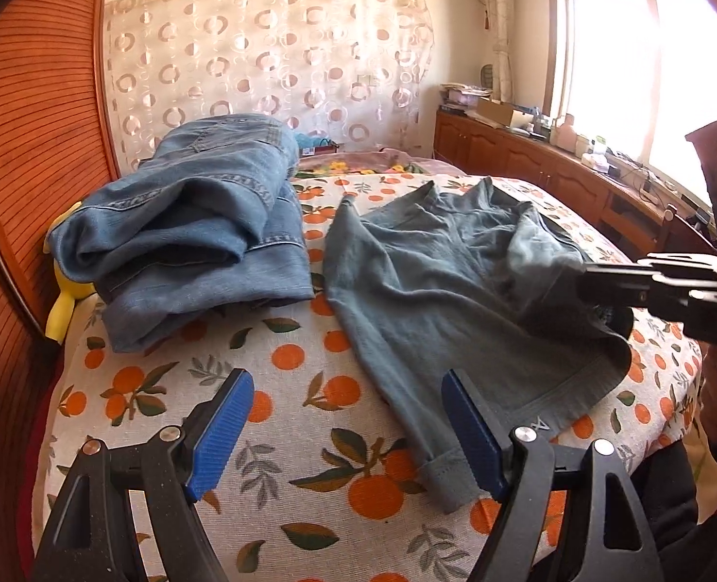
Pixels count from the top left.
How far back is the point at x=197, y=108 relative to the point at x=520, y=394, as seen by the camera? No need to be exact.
51 in
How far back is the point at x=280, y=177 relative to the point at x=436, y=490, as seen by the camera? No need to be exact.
4 in
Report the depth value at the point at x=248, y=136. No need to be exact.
9 in
